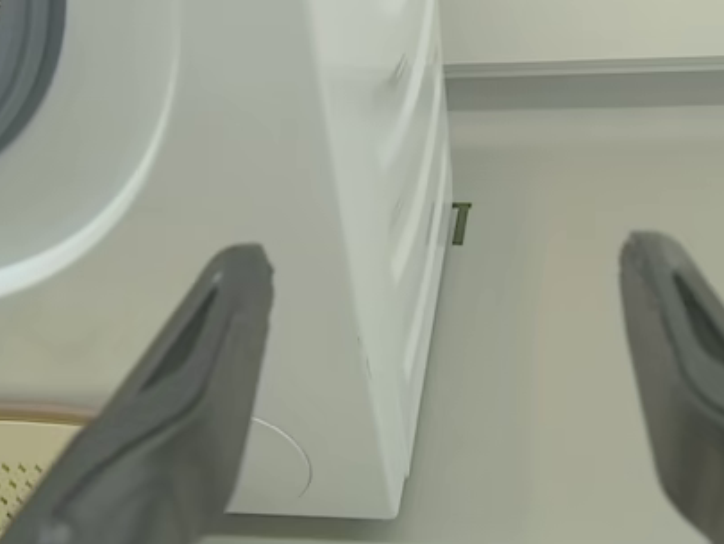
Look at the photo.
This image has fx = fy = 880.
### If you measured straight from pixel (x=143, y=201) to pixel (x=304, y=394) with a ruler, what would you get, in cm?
15.9 centimetres

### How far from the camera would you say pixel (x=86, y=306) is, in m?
It's roughly 0.551 metres from the lens.

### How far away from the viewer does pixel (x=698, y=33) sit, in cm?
Roughly 100.0 centimetres.

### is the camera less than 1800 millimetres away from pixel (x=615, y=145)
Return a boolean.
True

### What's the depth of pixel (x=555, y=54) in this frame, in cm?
103.9 centimetres or so.

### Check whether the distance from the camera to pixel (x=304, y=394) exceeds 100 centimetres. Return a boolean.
False

